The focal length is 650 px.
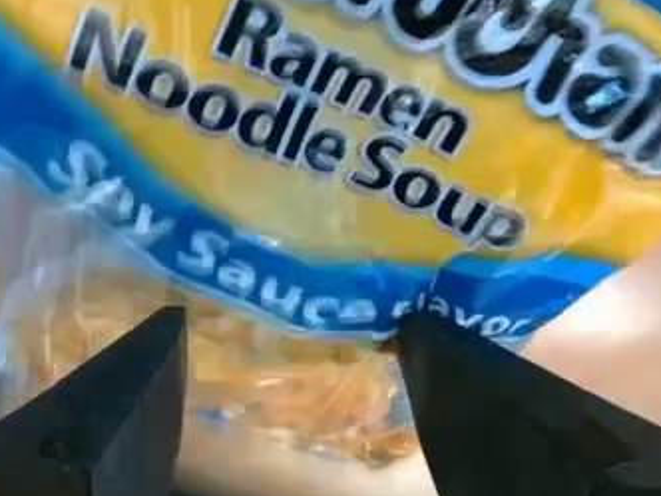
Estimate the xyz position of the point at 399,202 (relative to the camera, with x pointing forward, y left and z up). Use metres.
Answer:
(0.101, -0.010, 0.007)

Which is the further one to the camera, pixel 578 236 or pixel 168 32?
pixel 578 236

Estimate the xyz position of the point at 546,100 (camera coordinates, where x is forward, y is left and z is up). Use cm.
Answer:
(9.4, -3.0, 2.1)

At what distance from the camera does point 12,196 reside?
100 mm

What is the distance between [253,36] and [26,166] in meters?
0.04

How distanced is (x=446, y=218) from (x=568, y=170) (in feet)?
0.06

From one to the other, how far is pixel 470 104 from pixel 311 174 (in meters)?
0.02

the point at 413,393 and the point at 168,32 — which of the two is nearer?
the point at 168,32

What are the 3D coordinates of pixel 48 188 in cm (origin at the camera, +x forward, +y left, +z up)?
(9.8, 4.5, 1.0)

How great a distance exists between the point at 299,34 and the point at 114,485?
0.195 feet

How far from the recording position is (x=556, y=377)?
0.08m

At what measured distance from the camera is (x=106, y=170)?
95 millimetres

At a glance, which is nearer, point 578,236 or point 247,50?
point 247,50

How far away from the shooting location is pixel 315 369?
119 mm

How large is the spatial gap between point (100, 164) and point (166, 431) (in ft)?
0.13

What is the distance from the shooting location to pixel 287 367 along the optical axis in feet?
0.39

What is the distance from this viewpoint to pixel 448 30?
8.7cm

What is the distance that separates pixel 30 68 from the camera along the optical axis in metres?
0.09

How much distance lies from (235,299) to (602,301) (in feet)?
0.31

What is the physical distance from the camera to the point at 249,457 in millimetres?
210

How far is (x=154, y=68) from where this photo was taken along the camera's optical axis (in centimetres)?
8.6
